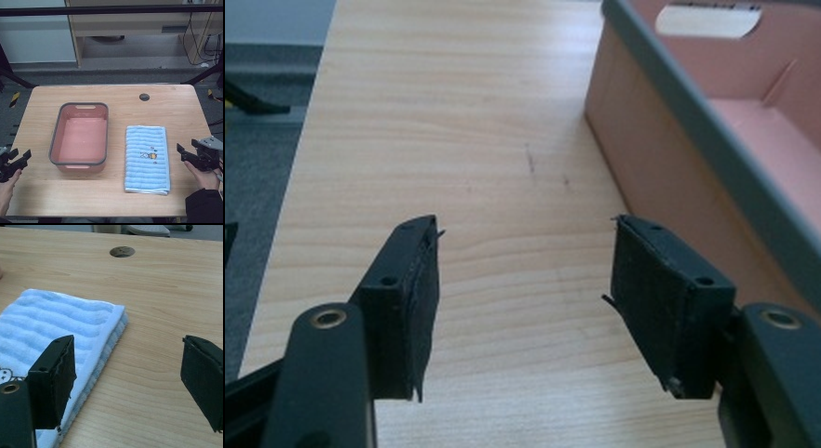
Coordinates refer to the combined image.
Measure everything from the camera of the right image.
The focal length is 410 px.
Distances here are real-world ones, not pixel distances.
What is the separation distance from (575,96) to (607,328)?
0.674 ft

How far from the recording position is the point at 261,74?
120.5 cm

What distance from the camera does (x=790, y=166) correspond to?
0.314 meters

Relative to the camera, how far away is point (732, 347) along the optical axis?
7.2 cm

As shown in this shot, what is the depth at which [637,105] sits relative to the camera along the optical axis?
230mm

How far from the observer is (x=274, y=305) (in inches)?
6.98

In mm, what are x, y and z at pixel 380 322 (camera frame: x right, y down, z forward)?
(-25, 17, 70)

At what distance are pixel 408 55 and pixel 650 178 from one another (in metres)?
0.236

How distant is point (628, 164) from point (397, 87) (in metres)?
0.185

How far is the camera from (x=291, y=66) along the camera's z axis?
49.23 inches

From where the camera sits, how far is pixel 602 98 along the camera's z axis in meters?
0.280

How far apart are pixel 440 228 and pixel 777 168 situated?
0.820ft

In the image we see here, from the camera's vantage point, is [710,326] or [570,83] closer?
[710,326]

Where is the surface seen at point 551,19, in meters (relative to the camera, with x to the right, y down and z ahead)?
(0.030, -0.216, 0.431)

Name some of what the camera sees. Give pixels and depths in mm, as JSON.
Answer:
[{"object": "basin", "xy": [741, 168], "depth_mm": 154}]

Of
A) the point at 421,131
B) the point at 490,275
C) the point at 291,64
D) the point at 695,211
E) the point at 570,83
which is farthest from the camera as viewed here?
the point at 291,64

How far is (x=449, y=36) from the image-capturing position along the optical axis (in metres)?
0.372

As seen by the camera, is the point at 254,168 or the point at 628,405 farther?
the point at 254,168
